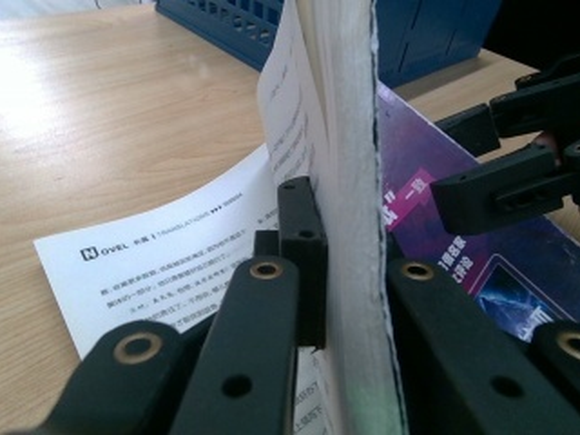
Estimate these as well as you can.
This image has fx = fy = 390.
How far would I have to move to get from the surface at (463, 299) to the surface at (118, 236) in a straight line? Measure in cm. 15.8
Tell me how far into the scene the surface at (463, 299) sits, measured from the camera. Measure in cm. 6.7
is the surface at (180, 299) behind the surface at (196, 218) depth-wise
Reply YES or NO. NO.
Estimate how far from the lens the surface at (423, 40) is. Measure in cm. 33.0
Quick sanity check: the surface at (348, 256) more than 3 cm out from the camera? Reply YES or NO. YES.
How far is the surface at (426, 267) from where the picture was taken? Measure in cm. 7.8
